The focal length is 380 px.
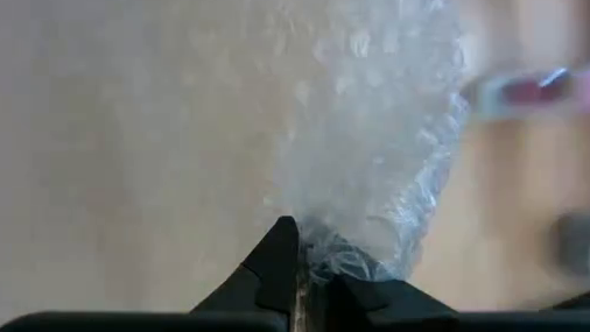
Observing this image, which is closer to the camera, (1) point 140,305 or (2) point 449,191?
(1) point 140,305

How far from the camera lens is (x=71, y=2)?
18.6 centimetres

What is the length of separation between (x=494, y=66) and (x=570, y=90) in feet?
0.175

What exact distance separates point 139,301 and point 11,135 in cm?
10.9

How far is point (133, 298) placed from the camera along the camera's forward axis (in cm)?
20.4

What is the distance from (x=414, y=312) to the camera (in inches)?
2.28

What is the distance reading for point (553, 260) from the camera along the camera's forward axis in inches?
13.44

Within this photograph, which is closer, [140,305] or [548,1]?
[140,305]

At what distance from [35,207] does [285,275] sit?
0.173 m

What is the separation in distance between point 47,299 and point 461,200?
28.1 centimetres

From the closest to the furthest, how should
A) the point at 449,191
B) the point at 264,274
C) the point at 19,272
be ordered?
the point at 264,274 → the point at 19,272 → the point at 449,191

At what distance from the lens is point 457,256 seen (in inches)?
11.70

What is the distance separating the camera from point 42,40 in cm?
18.1

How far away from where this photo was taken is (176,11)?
0.206 meters

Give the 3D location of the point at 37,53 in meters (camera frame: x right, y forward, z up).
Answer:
(-0.128, 0.181, 0.056)

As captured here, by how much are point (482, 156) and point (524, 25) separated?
4.40 inches

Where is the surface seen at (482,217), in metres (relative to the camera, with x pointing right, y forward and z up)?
(0.147, 0.305, -0.041)

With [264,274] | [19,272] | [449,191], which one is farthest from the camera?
[449,191]

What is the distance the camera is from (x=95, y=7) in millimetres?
190

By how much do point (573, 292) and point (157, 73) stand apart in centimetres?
39.7

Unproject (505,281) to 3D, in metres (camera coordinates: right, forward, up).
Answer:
(0.173, 0.319, -0.096)

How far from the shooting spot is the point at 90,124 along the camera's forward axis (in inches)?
7.55

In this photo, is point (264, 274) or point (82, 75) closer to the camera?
point (264, 274)
